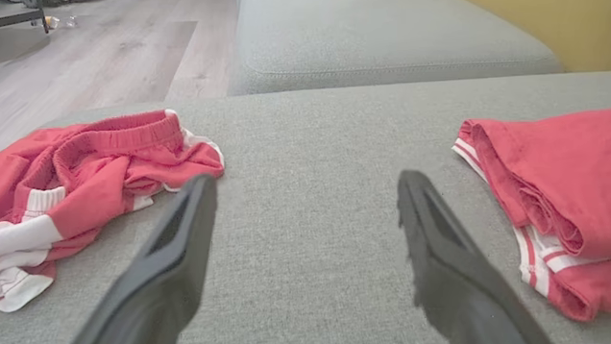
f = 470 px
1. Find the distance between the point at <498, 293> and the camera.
Looking through the camera, the point at <498, 293> is about 0.074 m away.
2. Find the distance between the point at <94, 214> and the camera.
Looking through the camera, the point at <94, 214> is about 0.304 m away.
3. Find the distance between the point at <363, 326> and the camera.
Looking through the camera, the point at <363, 326> is about 0.258 m away.
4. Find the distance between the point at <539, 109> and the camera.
Looking through the camera, the point at <539, 109> is about 0.462 m away.
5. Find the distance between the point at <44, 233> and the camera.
Looking through the camera, the point at <44, 233> is about 0.282 m away.
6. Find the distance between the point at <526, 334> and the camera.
Looking through the camera, the point at <526, 334> is about 0.068 m away.
